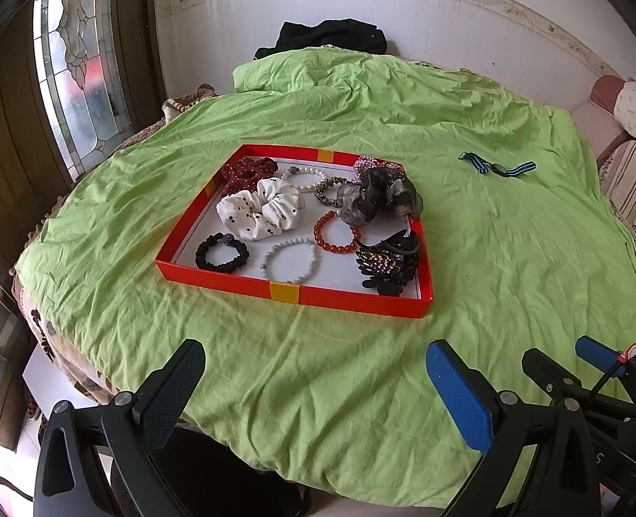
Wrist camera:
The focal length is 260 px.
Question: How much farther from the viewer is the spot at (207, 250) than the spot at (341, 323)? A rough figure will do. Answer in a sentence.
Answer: It's 2 in farther away.

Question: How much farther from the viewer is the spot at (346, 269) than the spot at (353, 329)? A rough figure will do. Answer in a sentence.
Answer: It's 2 in farther away.

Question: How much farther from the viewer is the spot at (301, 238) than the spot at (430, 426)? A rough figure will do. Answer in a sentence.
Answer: It's 5 in farther away.

